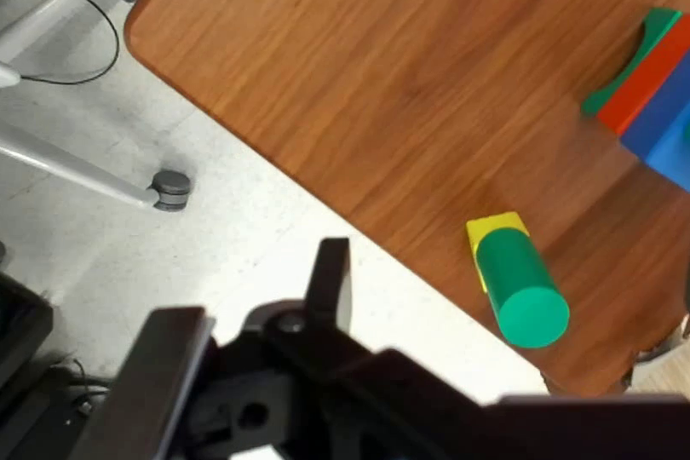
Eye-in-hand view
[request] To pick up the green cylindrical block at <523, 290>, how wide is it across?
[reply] Around 2.7cm across.
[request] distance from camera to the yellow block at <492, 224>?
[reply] I'd say 32.5cm.
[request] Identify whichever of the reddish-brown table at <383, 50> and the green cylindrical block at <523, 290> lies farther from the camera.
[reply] the reddish-brown table
